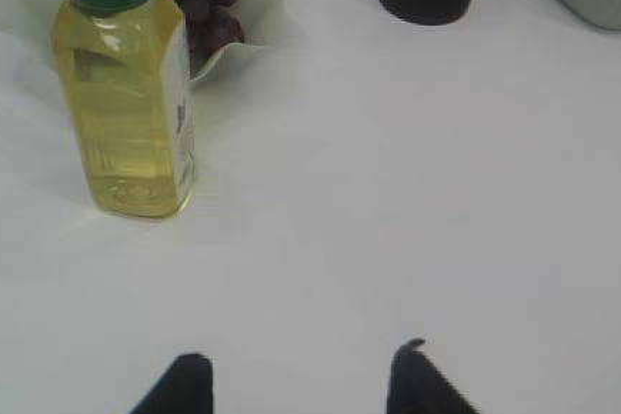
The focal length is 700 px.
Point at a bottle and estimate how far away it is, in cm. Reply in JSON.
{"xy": [120, 49], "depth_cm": 34.6}
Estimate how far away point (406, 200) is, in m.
0.46
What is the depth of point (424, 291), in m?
0.42
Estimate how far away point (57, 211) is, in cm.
43.8
